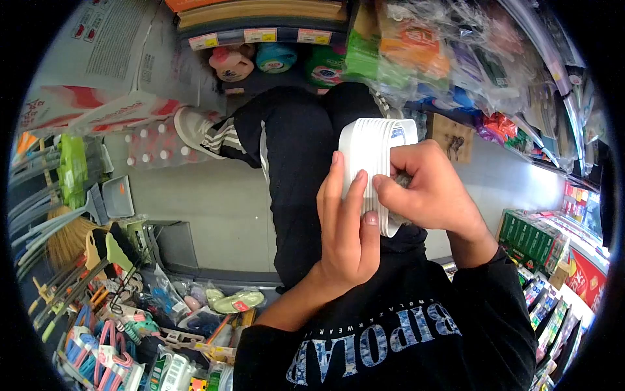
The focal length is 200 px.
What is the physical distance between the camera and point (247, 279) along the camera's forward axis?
3.095 feet

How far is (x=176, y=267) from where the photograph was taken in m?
0.945

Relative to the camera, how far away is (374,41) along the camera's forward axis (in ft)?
0.952

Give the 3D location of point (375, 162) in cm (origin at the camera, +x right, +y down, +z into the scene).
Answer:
(7.0, -4.3, 20.7)

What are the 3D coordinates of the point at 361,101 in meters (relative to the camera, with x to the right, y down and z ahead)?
(0.090, -0.183, 0.322)

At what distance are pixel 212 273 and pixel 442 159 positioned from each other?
3.771 feet

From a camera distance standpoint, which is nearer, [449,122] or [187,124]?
[187,124]

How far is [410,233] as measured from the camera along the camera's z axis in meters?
0.351

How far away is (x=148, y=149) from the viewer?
0.521m

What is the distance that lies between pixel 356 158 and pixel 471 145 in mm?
1042

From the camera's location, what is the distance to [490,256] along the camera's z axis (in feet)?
0.694

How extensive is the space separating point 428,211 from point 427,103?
0.873m

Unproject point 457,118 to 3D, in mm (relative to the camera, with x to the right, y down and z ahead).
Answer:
(722, -410, 730)

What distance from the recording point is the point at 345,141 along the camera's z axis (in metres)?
0.211

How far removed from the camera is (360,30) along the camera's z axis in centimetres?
27.4

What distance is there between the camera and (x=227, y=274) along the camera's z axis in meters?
0.981

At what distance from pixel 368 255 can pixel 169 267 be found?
1209 millimetres

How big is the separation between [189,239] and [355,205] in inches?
41.18

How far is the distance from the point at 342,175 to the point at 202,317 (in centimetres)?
98.0
